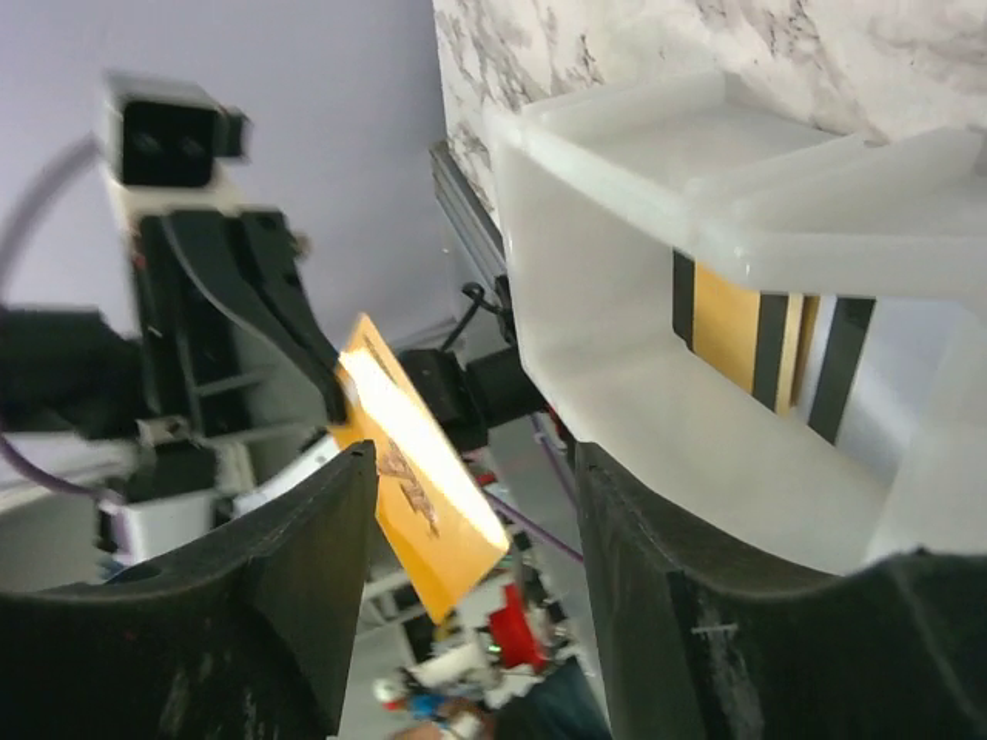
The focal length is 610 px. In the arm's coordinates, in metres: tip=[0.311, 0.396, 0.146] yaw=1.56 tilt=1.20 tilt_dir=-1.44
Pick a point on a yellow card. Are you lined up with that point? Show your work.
Yellow card: at (440, 524)
Where the gripper would land, going straight down: (867, 306)
Offset right in the image: about 0.000 m
Offset up in the image: about -0.038 m
Image right, in the arm's axes = (cos(yaw), sin(yaw)) = (cos(1.56), sin(1.56)) = (0.011, 1.000)
Image up, in the arm's axes = (-sin(yaw), cos(yaw)) = (-1.000, 0.011)
Move = offset right * image right + offset up * image up = 0.000 * (0.011, 1.000) + (-0.038) * (-1.000, 0.011) = (0.038, 0.000) m
New position = tip + move = (0.311, 0.396) + (0.038, 0.000) = (0.349, 0.396) m
Distance to move = sqrt(0.038^2 + 0.000^2) = 0.038 m
Lined up (within 0.02 m)? 0.038 >= 0.02, so no
